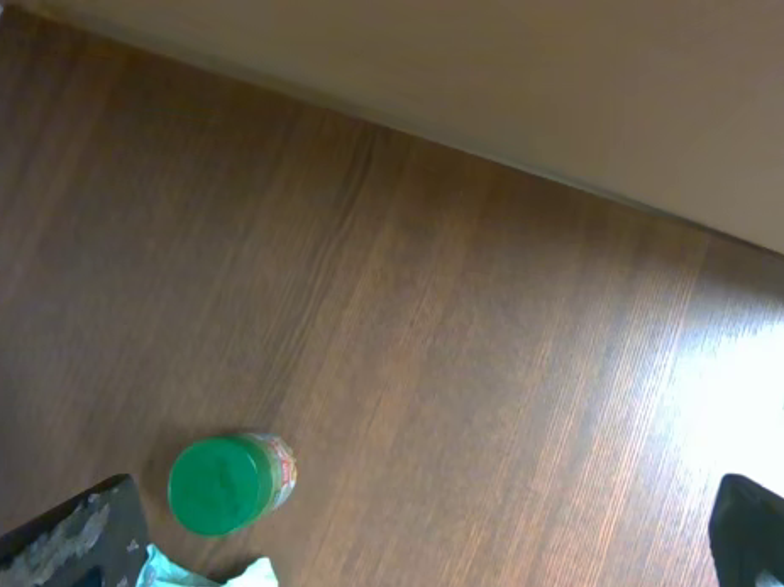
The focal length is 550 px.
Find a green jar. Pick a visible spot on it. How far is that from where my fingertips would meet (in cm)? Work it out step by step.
Where the fingertips would meet: pixel (430, 504), depth ≈ 9.5 cm
Green jar: pixel (236, 471), depth ≈ 37.3 cm
Ahead = object depth - fingertip depth = 37.3 - 9.5 = 27.8 cm
Right of the fingertips ≈ -13.3 cm
Down from the fingertips ≈ 8.0 cm
Straight-line distance = √(ahead² + right² + down²) = √(27.8² + (-13.3)² + 8.0²) = 31.8 cm
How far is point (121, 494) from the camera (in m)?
0.087
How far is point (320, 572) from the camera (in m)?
0.439
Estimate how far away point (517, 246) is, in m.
0.469
